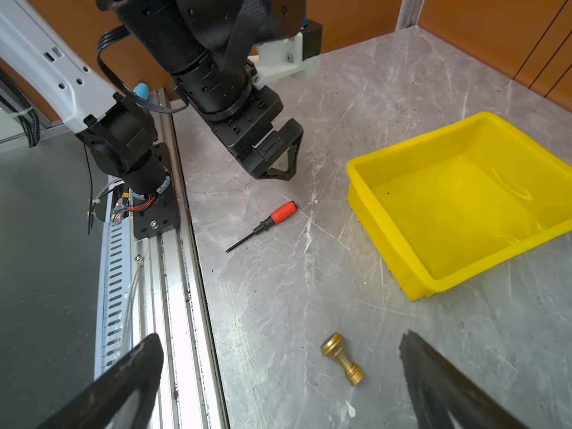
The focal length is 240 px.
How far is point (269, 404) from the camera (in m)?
0.254
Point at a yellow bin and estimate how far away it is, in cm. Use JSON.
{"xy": [464, 195], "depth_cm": 36.8}
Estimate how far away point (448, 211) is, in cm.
35.6
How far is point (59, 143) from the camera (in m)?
0.538
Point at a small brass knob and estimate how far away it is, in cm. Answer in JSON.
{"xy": [333, 350], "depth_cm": 25.5}
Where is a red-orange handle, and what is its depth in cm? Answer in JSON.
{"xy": [288, 209], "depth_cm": 37.0}
